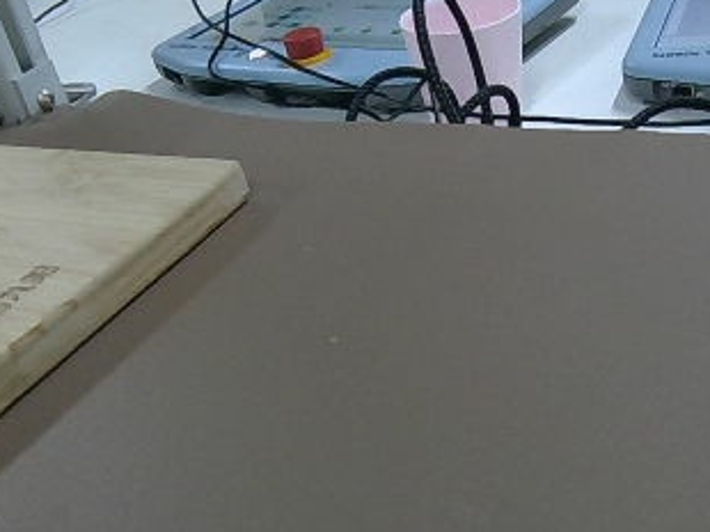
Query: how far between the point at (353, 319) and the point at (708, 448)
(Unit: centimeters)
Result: about 13 cm
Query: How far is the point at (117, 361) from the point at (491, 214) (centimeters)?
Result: about 14 cm
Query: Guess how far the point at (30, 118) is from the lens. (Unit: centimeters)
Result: about 55 cm
